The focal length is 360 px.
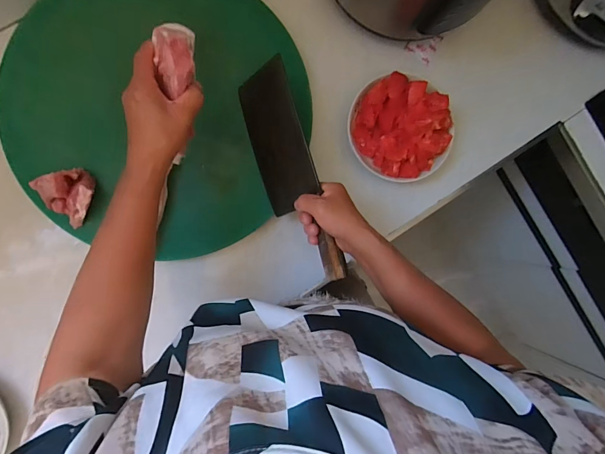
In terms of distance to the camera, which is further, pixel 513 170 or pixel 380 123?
pixel 513 170

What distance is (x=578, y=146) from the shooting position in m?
0.649

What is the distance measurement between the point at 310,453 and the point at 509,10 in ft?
2.464

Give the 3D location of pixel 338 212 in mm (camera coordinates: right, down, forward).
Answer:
(45, -19, 453)

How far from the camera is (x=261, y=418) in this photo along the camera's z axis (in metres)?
0.212

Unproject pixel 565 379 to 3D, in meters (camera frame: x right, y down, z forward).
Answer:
(0.222, 0.129, 0.308)

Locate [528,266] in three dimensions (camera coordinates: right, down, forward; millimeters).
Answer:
(679, 117, 1093)

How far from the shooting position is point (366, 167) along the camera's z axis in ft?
2.002

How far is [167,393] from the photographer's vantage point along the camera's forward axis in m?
0.264

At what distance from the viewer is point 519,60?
657 mm

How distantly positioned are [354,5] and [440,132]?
24.4 centimetres

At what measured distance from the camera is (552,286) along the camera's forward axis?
40.82 inches

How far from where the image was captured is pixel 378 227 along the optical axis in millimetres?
633

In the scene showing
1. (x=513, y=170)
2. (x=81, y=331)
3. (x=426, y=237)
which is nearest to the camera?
(x=81, y=331)

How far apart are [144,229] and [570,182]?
0.767 metres

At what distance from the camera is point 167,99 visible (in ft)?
1.264

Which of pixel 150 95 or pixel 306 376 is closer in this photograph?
pixel 306 376

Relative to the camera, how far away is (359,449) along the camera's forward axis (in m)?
0.184

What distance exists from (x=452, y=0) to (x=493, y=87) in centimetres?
28.0

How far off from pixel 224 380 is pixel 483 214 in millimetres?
1141

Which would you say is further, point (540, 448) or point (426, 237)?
point (426, 237)

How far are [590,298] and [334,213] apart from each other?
0.843m

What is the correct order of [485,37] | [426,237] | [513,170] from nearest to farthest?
[485,37] → [513,170] → [426,237]
